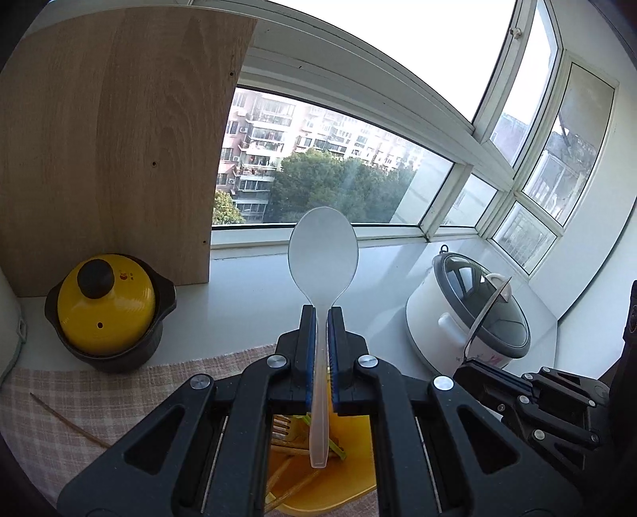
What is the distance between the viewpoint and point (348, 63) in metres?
0.299

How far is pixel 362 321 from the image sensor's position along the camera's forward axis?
452mm

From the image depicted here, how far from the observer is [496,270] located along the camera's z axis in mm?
1012

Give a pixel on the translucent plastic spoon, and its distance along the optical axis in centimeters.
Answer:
[323, 254], 12.6 centimeters

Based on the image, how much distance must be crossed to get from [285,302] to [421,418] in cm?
38.1

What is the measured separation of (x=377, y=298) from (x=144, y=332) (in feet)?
1.464

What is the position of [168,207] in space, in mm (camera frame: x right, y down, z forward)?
(-206, -60, 286)

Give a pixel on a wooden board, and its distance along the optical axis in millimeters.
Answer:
(119, 151), 204 millimeters

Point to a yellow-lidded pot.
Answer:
[106,306]

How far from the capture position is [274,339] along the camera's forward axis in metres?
0.361

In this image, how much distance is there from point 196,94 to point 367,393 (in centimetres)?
32.1

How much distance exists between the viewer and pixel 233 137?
379 mm

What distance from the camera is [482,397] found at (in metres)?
0.097

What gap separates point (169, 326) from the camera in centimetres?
30.4

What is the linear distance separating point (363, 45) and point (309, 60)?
157 mm

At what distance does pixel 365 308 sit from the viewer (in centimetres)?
48.6

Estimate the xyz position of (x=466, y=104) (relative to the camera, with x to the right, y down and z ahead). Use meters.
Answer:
(0.478, -0.480, 0.589)

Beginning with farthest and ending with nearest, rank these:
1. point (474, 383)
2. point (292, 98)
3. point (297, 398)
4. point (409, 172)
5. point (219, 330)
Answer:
point (409, 172), point (292, 98), point (219, 330), point (474, 383), point (297, 398)

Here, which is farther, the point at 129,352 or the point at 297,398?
the point at 129,352

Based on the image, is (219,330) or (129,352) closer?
(129,352)
